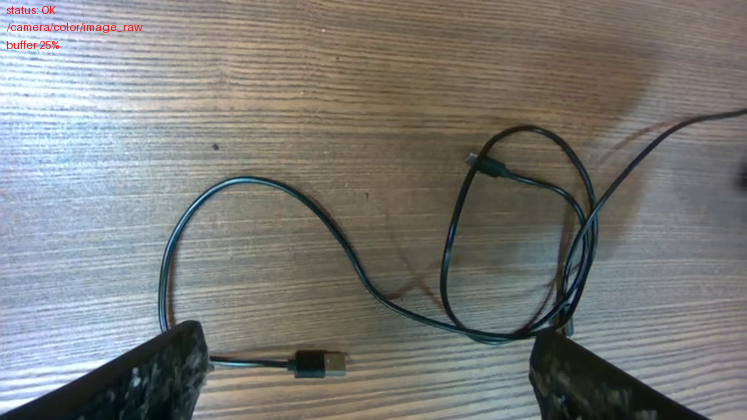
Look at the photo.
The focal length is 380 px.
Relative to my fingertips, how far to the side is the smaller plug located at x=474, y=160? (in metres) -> 0.06 m to the right or so.
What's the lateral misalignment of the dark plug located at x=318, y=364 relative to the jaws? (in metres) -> Roughly 0.03 m to the left.
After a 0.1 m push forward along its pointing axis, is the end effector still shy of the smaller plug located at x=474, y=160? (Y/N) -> Y
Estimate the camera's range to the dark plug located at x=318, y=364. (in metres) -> Roughly 0.21 m from the viewpoint.
